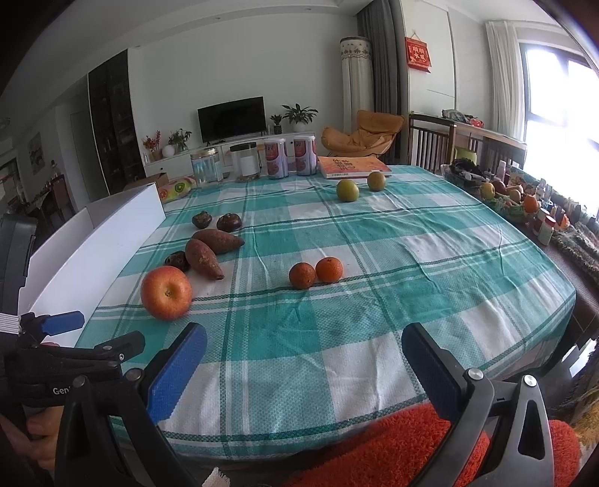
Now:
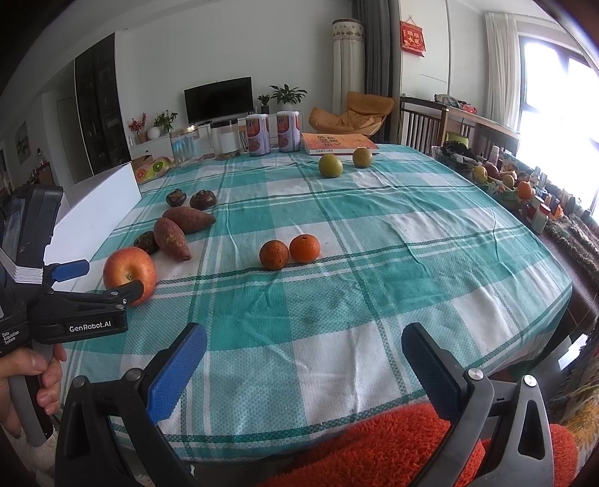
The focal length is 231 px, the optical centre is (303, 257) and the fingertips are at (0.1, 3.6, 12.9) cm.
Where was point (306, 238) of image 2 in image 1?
[330, 261]
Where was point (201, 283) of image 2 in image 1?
[235, 301]
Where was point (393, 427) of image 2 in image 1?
[411, 421]
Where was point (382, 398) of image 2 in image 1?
[400, 397]
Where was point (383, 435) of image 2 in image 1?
[402, 428]
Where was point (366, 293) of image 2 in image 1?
[384, 308]
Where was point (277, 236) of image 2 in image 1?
[303, 258]
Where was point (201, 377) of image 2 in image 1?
[240, 383]
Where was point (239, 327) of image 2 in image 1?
[273, 339]
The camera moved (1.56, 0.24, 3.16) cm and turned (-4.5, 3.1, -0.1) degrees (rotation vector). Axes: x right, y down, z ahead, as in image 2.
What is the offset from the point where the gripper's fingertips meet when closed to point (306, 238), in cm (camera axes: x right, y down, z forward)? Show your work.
Same point in image 1: (330, 261)
Lens distortion: too large to triangulate
Depth ~ 25.6 cm
Right of the camera = (x - centre x) * depth / focal length = (306 - 303) * 25.6 / 231 = 0.3 cm
Down from the camera = (y - centre y) * depth / focal length = (238 - 257) * 25.6 / 231 = -2.1 cm
From the fingertips = (right, down, depth) - fingertips = (0.3, -2.1, 25.6) - (0.1, 3.6, 12.9) = (0.2, -5.7, 12.7) cm
Between the fingers? no
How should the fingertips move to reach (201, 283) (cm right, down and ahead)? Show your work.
Same point in image 1: (235, 301)
Lens distortion: too large to triangulate
Depth ~ 24.1 cm
Right of the camera ~ -11.4 cm
Down from the camera ~ 2.9 cm
From the fingertips = (right, down, depth) - fingertips = (-11.4, 2.9, 24.1) - (0.1, 3.6, 12.9) = (-11.5, -0.7, 11.2) cm
Between the fingers? no
